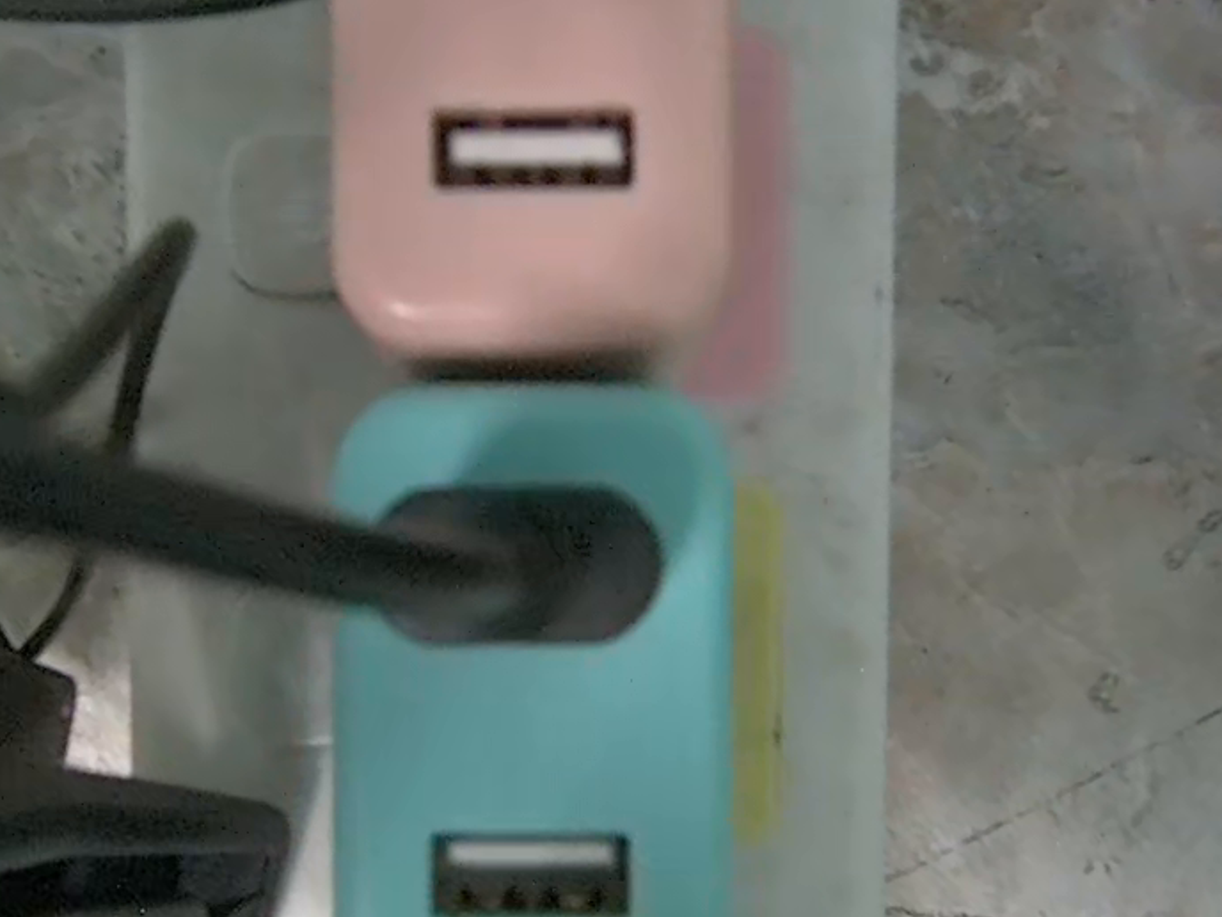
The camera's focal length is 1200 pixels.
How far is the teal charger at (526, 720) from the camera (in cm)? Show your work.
True span ≈ 2.4 cm
Edges: (332, 721), (730, 719)
Span in the image = √((730 - 332)² + (721 - 719)²) = 398 px
Depth = focal length × true span / span in the image = 1200 × 2.4 / 398 = 7.2 cm
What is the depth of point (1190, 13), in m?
0.147
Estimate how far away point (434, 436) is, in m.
0.071
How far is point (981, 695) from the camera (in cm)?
15.0
